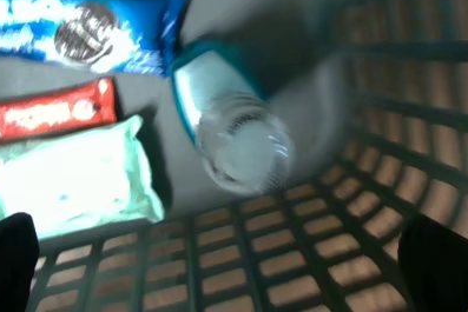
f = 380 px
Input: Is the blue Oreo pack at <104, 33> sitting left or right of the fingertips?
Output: left
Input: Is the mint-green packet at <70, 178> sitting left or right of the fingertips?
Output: left
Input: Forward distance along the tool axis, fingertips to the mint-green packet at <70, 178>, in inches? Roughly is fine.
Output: 6 in
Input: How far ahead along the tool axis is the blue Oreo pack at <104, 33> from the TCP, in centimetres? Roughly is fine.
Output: 19 cm
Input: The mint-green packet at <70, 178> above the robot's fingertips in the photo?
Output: yes
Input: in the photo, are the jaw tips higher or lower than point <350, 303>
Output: higher
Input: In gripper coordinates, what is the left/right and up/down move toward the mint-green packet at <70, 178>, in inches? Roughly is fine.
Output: 4 in left, 4 in down
